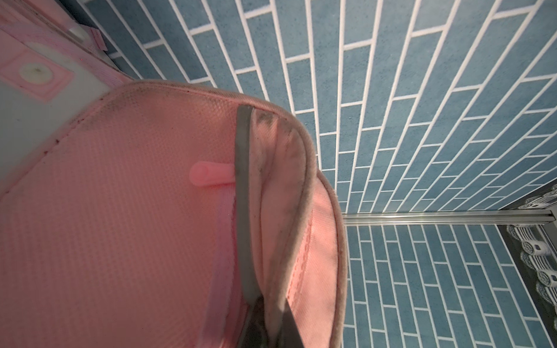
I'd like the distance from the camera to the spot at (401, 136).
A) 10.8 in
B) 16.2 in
B

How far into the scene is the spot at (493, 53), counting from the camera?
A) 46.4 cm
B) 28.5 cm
B

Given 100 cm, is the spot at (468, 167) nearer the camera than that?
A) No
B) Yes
B

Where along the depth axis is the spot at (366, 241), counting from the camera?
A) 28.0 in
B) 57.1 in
A

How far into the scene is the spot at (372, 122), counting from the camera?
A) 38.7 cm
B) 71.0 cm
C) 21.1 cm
A

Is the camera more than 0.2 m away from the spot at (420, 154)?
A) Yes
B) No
A

